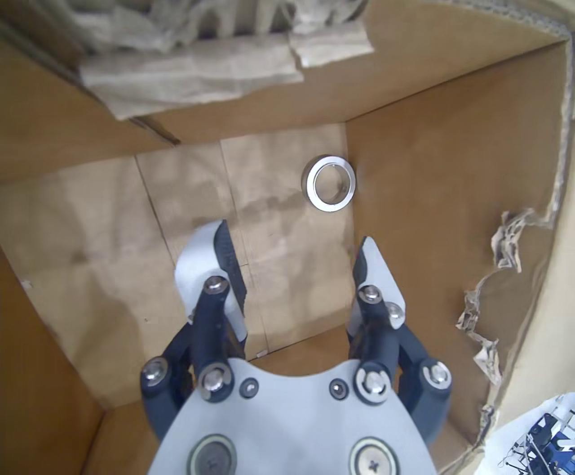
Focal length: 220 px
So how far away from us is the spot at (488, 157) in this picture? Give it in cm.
About 9.2 centimeters

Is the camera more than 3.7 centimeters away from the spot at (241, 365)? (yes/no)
Yes

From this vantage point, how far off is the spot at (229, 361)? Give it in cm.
About 6.3 centimeters

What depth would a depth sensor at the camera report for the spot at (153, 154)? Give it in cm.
About 15.6 centimeters

